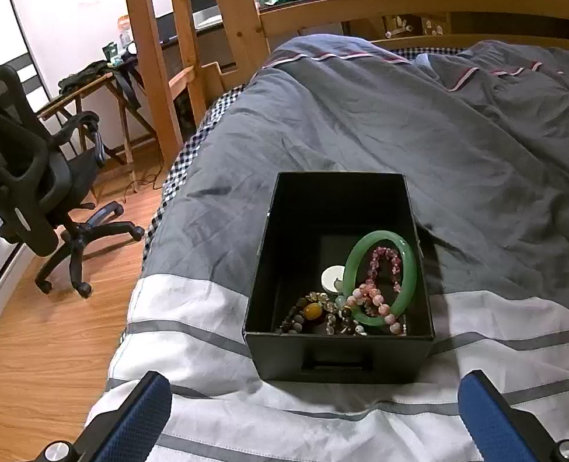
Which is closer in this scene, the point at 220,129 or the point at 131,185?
the point at 220,129

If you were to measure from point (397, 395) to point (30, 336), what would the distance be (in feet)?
5.376

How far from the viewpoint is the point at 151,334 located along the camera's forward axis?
257 mm

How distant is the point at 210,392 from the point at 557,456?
0.222 meters

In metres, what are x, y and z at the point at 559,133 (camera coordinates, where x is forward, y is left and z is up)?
(0.343, -0.337, 0.137)

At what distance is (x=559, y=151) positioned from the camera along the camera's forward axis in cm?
32.4

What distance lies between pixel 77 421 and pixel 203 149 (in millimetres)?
982

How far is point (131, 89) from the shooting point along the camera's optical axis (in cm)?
162.1

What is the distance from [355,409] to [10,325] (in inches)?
73.14

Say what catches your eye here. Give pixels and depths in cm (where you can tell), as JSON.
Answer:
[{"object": "green bangle", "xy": [382, 279]}, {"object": "black box", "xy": [338, 357], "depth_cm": 21.7}]

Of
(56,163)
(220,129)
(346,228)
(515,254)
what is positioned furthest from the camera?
(56,163)

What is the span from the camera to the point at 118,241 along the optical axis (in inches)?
62.72

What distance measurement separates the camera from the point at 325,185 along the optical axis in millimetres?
332

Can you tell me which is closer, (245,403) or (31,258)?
(245,403)

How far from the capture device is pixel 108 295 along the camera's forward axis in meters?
1.304

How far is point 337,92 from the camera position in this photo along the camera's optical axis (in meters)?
0.530

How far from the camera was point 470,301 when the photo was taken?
25.3 cm

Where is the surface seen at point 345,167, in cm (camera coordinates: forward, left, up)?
(43.9, -7.4, 7.9)
